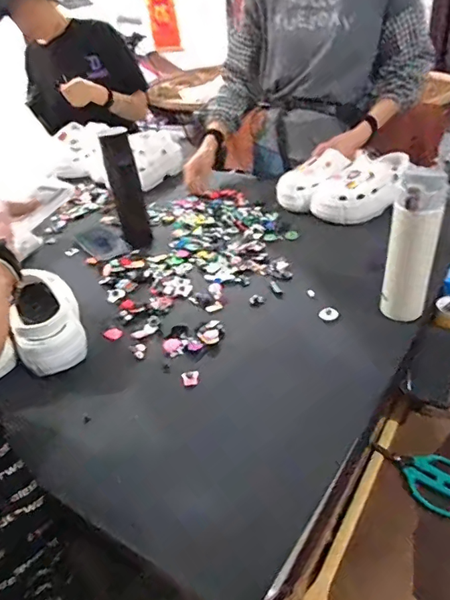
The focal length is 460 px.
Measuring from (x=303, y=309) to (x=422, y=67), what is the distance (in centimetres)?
76.6

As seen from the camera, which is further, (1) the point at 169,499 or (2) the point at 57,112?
(2) the point at 57,112

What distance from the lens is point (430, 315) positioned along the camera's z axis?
75.3 cm

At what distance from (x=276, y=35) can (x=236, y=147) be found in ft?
0.937

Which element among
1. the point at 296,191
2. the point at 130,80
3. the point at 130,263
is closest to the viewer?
the point at 130,263

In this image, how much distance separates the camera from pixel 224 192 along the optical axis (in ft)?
3.972

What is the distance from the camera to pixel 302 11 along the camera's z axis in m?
1.100

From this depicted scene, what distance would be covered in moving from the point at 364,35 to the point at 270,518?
1.043 meters

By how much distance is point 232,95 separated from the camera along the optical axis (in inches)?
50.85

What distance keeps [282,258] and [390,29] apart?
2.013 feet

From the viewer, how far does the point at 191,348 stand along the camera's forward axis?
2.357 feet

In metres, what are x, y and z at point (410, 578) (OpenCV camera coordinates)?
(0.215, 0.324, 0.510)

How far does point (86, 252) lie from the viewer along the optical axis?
102.9cm

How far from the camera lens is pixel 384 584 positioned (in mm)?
511

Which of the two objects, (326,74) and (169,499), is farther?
(326,74)

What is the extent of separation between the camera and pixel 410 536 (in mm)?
549

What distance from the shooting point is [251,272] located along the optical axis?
886 millimetres

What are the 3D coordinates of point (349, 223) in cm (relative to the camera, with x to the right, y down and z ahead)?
(26.8, -16.1, 100.2)

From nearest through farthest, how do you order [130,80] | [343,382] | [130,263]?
[343,382], [130,263], [130,80]

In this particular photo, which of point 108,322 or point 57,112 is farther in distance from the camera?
point 57,112

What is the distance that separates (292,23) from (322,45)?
0.291ft

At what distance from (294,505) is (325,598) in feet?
0.351

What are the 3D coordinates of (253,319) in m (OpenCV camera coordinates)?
(0.047, 0.034, 0.768)
